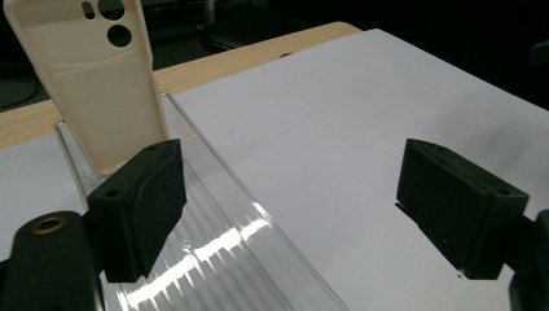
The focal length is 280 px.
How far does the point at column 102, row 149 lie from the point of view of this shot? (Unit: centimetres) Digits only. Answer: 27.2
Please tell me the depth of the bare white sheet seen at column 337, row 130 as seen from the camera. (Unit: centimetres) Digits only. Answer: 38.1
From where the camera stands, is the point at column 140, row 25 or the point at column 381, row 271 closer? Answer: point at column 140, row 25
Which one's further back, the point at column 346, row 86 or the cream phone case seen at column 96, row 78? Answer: point at column 346, row 86
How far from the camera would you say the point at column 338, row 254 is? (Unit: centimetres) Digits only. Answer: 26.3
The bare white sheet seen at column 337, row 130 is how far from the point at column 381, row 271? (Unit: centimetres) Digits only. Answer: 18.8
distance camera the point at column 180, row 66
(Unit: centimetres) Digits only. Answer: 47.6
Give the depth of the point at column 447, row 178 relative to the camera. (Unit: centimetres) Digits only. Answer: 7.9
